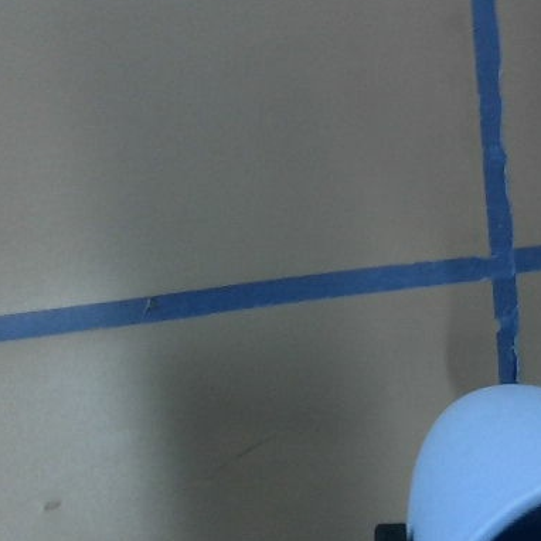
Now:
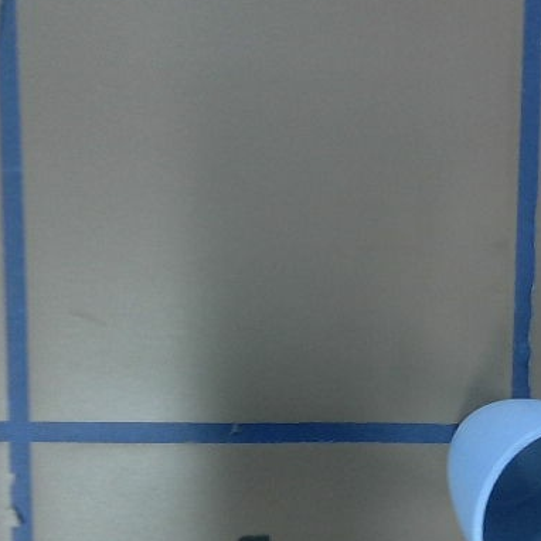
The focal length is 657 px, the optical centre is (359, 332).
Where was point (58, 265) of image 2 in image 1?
out of view
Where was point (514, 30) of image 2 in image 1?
out of view
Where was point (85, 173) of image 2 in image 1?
out of view
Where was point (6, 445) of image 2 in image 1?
out of view
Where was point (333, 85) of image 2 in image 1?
out of view
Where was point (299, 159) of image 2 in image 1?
out of view
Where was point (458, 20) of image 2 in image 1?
out of view
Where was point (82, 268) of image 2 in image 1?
out of view
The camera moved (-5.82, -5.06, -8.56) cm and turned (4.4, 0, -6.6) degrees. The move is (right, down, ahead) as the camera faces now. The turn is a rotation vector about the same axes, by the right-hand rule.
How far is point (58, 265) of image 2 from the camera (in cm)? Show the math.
In image 1: out of view, so can't triangulate
Depth ≈ 33.3 cm
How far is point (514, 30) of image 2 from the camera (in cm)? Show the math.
In image 1: out of view, so can't triangulate
Depth ≈ 33.3 cm
